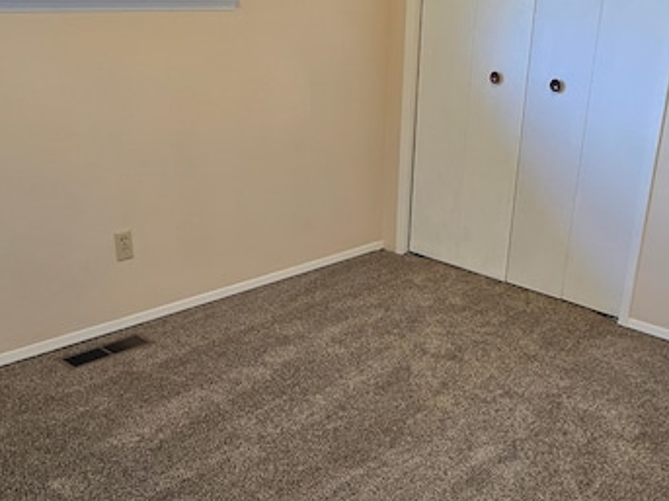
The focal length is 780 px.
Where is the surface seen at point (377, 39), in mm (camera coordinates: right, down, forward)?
(208, -967, 3738)

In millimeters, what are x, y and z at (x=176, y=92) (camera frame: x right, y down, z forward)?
(-578, -576, 3038)

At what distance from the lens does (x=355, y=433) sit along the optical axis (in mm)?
2351

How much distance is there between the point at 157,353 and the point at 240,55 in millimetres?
1218

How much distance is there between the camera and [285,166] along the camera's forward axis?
138 inches

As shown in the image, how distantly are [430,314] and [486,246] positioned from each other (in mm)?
601

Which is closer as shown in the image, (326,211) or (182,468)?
(182,468)

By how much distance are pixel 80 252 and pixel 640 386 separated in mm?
2066

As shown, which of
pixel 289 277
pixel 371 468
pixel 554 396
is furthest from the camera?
pixel 289 277

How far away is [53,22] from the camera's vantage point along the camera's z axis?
2673mm

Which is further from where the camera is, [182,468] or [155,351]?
[155,351]

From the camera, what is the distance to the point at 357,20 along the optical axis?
362cm

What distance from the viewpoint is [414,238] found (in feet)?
13.1

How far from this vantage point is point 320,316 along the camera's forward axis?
10.5 ft

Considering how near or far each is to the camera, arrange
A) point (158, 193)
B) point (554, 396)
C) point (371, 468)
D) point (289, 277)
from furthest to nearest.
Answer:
point (289, 277), point (158, 193), point (554, 396), point (371, 468)

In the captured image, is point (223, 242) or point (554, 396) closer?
point (554, 396)

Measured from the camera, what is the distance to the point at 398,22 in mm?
3722

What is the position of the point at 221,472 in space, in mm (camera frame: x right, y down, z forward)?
(-315, 623, 2159)

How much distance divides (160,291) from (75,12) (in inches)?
41.9

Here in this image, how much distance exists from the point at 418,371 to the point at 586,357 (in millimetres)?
668

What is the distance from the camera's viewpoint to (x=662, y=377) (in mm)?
2718

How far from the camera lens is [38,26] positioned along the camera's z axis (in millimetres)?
2642

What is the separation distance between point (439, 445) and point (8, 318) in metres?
1.55
